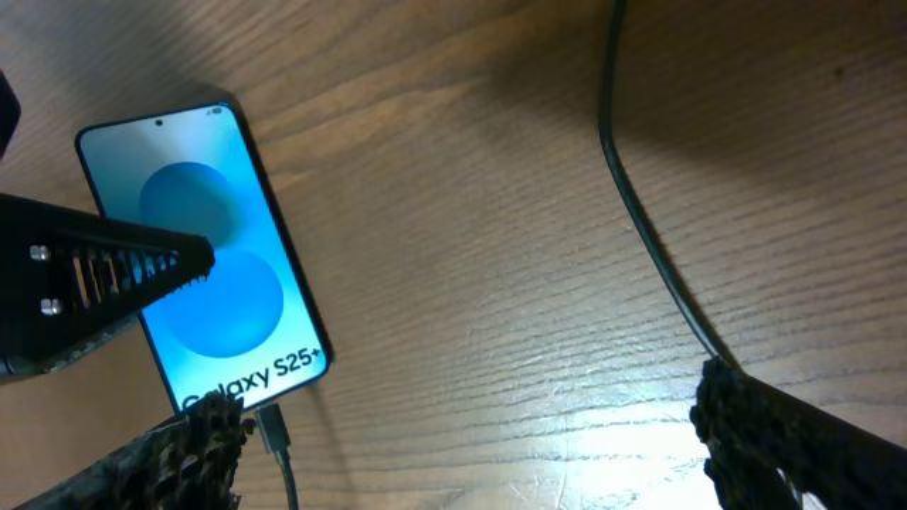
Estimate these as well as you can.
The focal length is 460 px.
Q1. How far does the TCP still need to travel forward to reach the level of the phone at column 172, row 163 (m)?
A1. 0.156 m or so.

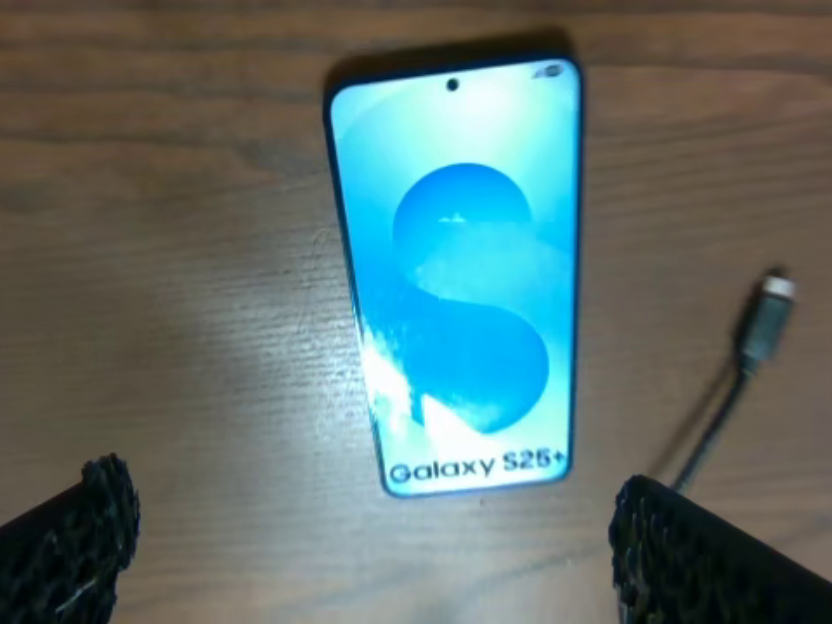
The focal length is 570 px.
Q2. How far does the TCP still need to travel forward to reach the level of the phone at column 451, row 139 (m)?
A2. 0.103 m or so.

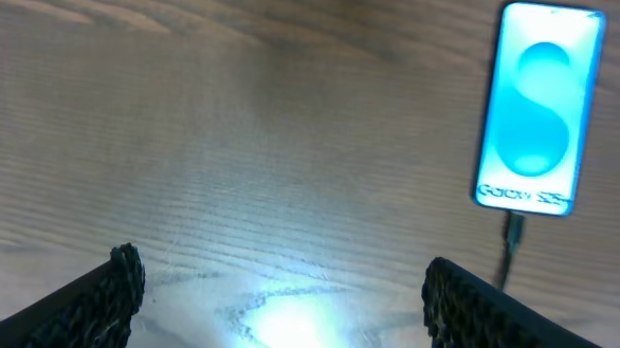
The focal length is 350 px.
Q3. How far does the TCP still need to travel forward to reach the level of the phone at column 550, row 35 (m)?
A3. 0.203 m or so.

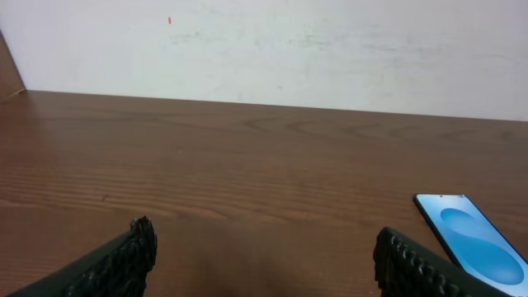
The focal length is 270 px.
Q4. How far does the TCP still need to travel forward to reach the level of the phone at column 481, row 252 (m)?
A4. 0.142 m or so.

